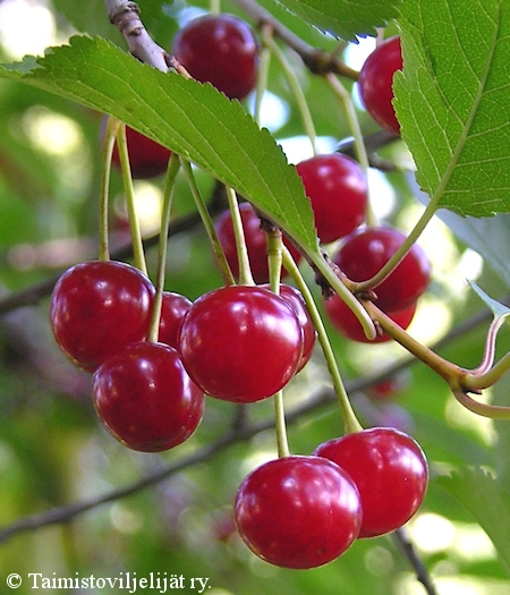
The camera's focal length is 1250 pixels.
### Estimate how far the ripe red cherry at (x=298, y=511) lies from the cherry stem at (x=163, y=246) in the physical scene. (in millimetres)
50

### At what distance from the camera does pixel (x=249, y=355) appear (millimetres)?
187

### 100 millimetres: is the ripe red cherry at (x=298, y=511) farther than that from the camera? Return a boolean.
true

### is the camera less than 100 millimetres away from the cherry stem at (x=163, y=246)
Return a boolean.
false

